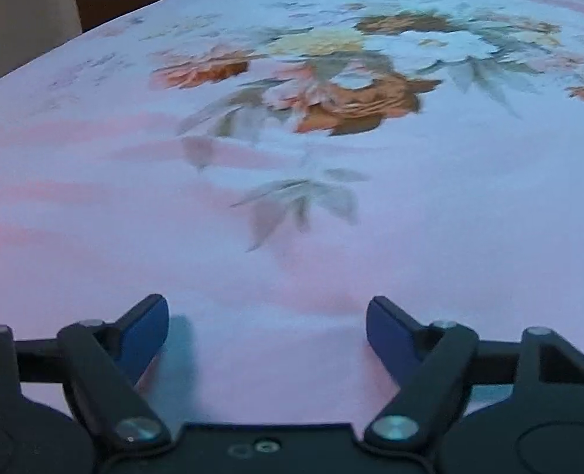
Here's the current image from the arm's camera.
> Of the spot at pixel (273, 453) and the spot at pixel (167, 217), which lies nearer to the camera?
The spot at pixel (273, 453)
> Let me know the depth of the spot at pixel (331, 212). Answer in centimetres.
18.8 cm
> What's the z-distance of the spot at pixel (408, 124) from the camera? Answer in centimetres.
24.4 cm
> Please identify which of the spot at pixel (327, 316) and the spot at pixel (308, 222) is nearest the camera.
The spot at pixel (327, 316)
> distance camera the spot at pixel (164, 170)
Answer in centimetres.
22.8 cm
